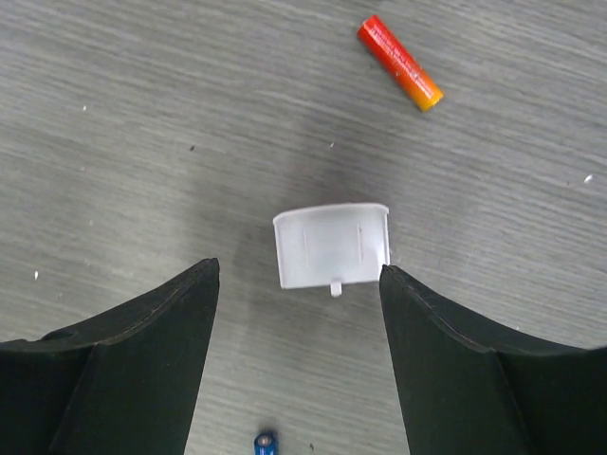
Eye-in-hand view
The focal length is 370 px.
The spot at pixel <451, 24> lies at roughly 5.9 in from the camera.
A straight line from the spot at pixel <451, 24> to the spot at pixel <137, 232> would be 6.3 in long.
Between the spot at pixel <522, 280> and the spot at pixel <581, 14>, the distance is 4.4 in.
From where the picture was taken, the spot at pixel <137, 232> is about 6.4 in away.
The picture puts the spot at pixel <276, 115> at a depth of 6.2 in.
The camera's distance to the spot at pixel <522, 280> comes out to 6.5 in.
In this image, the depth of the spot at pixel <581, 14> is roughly 5.9 in.
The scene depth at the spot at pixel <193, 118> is 6.2 in.
